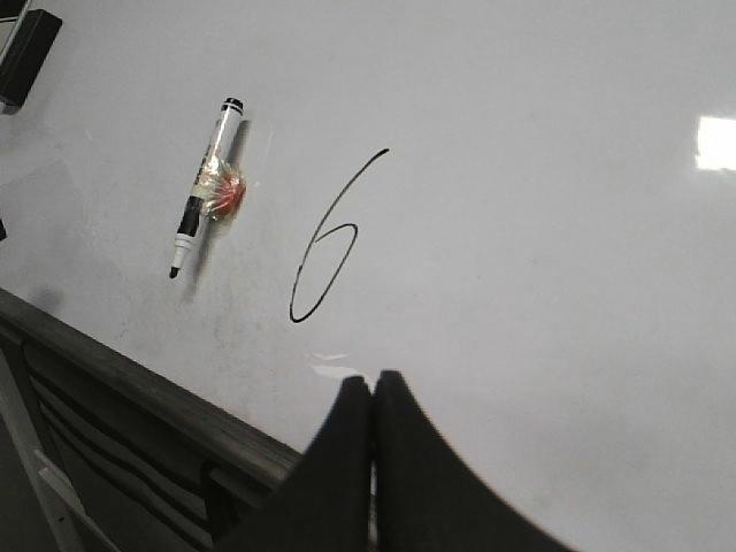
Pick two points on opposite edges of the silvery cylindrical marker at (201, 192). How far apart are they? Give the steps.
True size ≈ 13.8 cm
Opposite edges: (171, 278), (236, 99)
Size in pixels = √((236 − 171)² + (278 − 99)²) = 190 px
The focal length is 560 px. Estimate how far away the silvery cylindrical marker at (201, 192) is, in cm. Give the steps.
Distance from the camera = focal length × true size / size in pixels = 560 × 13.8 / 190 = 40.7 cm
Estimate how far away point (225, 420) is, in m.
0.35
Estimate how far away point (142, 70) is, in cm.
55.4
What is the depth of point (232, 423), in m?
0.34
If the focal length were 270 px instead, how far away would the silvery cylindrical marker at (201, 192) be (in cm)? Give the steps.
Distance from the camera = focal length × true size / size in pixels = 270 × 13.8 / 190 = 19.6 cm
